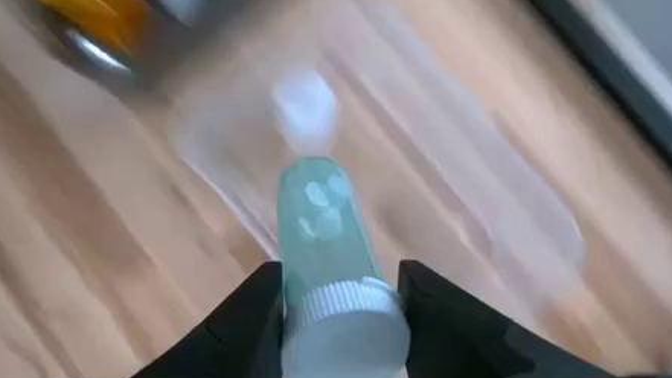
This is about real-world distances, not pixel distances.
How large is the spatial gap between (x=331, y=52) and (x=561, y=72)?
0.549ft

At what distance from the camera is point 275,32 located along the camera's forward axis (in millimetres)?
355

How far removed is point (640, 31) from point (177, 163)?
34.9cm

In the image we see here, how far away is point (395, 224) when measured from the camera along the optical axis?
13.47 inches

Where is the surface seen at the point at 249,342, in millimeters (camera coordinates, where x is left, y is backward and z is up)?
(12, -68, -21)

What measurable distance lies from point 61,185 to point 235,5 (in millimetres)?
176

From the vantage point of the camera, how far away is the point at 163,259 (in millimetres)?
323

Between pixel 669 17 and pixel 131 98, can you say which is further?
pixel 669 17

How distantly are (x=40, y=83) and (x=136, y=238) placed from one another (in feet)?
0.431

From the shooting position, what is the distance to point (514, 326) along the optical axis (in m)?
0.075

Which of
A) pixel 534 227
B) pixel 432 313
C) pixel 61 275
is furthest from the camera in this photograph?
pixel 534 227

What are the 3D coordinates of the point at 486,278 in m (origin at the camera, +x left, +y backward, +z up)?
(-0.102, -0.342, -0.061)

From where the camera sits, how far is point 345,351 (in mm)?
89

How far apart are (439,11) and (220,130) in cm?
18.2

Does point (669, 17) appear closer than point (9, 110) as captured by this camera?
No

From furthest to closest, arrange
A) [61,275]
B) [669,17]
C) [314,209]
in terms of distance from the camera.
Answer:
1. [669,17]
2. [61,275]
3. [314,209]

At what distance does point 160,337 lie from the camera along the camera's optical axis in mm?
315

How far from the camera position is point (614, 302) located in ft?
1.138

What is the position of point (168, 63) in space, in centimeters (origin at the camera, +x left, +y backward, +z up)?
(11.9, -34.4, 8.9)

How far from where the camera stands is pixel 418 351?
8.7 centimetres

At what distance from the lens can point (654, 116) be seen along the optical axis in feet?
1.207

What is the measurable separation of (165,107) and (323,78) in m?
0.114

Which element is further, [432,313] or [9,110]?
[9,110]
